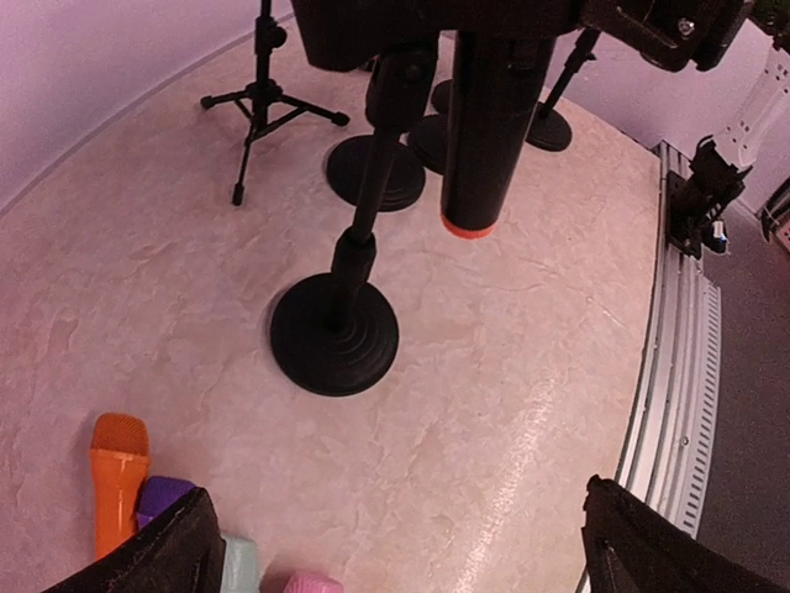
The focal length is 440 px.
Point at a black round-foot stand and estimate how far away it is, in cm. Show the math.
Position in the image: (338, 363)
Edges: (271, 320), (396, 352)
Span in pixels = sqrt((396 - 271)^2 + (352 - 320)^2) = 129 px
True span ≈ 10.9 cm
Depth = focal length * true span / span in pixels = 440 * 10.9 / 129 = 37.2 cm
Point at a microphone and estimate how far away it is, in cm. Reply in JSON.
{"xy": [498, 71], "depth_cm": 13.7}
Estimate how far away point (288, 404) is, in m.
0.338
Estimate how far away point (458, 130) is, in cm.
17.1
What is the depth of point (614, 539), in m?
0.077
